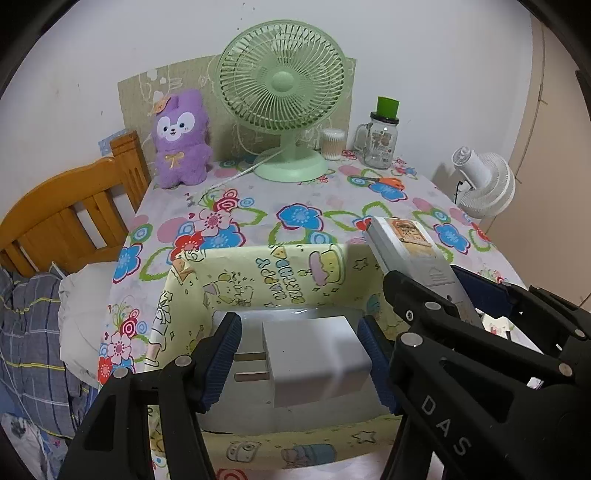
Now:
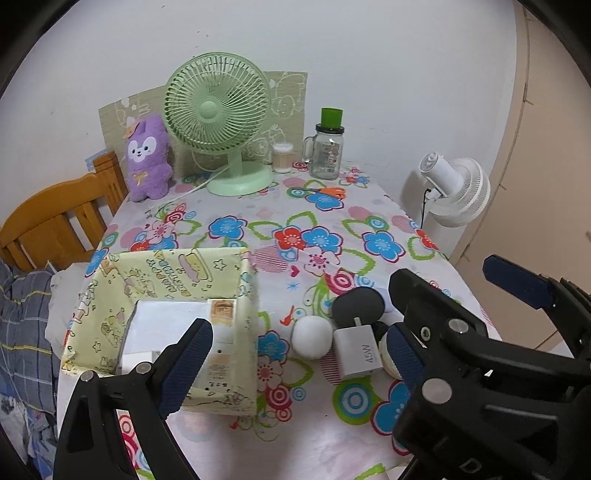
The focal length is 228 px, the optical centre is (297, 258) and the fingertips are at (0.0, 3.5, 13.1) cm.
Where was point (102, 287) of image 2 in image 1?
[179, 299]
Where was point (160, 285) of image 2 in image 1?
[264, 291]
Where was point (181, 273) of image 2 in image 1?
[305, 276]
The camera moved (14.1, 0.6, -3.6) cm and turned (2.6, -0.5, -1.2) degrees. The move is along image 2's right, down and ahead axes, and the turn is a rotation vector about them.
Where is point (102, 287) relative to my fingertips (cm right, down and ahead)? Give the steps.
Same point in image 1: (179, 299)
Lens distortion: too large to triangulate
Depth by eye ≈ 19.8 cm
Right of the camera ≈ -23.6 cm
Down from the camera ≈ 3.5 cm
Offset = (right, down, depth) - fingertips = (-23.6, 3.5, 19.8) - (0.0, 3.5, 13.1) = (-23.6, 0.0, 6.7) cm
Between the fingers? no
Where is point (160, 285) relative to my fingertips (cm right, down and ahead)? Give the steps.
Same point in image 1: (264, 291)
Lens distortion: too large to triangulate
Depth by eye ≈ 24.6 cm
Right of the camera ≈ -17.2 cm
Down from the camera ≈ 3.4 cm
Offset = (right, down, depth) - fingertips = (-17.2, 3.4, 24.6) - (0.0, 3.5, 13.1) = (-17.2, -0.1, 11.5) cm
Between the fingers? no
